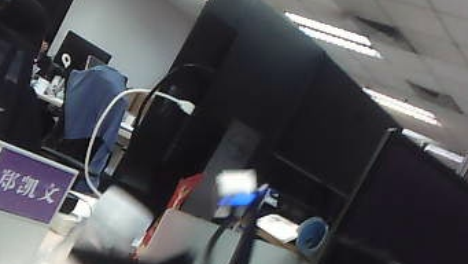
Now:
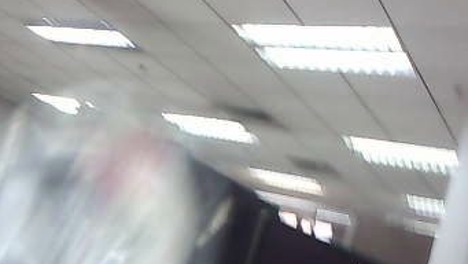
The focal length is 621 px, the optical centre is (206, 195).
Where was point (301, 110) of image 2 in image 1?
[436, 34]
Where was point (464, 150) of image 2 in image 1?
out of view
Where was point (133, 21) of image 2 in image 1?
out of view
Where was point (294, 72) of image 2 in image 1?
out of view
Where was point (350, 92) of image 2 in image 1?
out of view
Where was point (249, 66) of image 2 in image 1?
out of view
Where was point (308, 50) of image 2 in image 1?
out of view
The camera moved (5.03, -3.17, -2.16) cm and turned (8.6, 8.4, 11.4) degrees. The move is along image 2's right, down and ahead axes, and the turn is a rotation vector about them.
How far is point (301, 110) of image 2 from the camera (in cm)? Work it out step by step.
Same point in image 1: (436, 34)
Lens distortion: small
Corrected for the turn = (436, 34) rotated by (-8.6, -8.4, -11.4) degrees = (308, 104)
Parallax in x = 308 − 301 = 7 px, too small to triangulate
Estimated depth ≈ 483.5 cm
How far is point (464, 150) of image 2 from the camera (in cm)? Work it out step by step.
Same point in image 1: out of view, so can't triangulate
Estimated depth ≈ 385.6 cm
